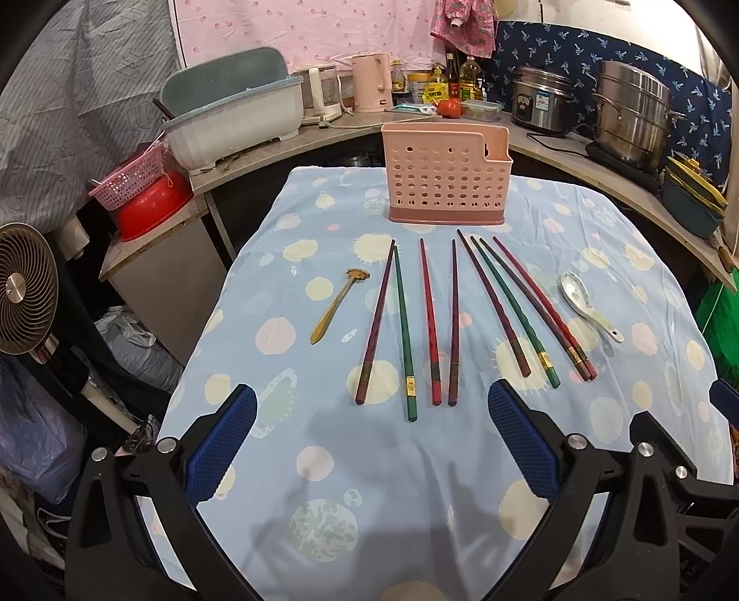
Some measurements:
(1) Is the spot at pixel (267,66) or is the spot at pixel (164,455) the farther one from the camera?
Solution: spot at pixel (267,66)
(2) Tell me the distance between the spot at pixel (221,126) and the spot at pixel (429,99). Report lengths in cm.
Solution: 84.3
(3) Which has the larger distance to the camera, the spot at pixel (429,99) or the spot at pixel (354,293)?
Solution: spot at pixel (429,99)
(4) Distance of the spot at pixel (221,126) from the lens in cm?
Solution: 55.4
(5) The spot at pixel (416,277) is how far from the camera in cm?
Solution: 34.0
